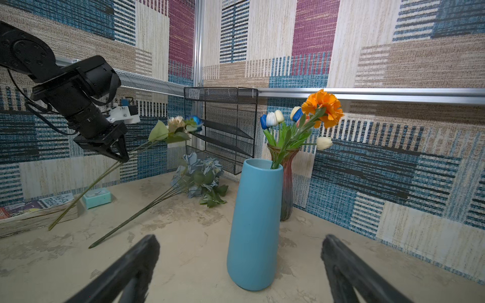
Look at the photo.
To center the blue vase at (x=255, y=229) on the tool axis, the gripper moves 2.8cm right and 15.7cm down.
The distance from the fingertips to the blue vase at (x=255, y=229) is 21.2cm.
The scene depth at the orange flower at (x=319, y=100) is 32.7cm.
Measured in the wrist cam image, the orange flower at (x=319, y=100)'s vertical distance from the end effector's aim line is 1.9cm up.
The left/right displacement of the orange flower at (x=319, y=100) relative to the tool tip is 15.6cm right.
